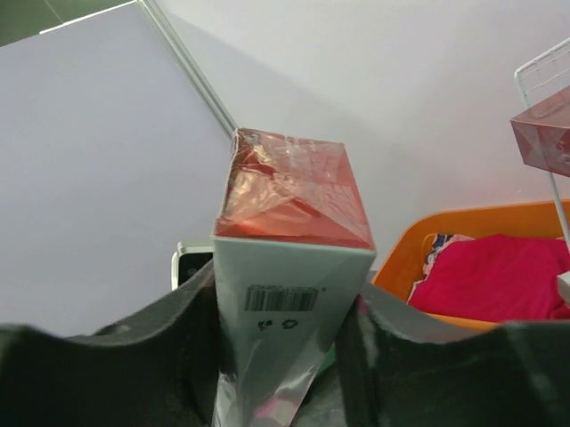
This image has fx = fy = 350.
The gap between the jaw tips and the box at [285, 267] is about 7 cm.
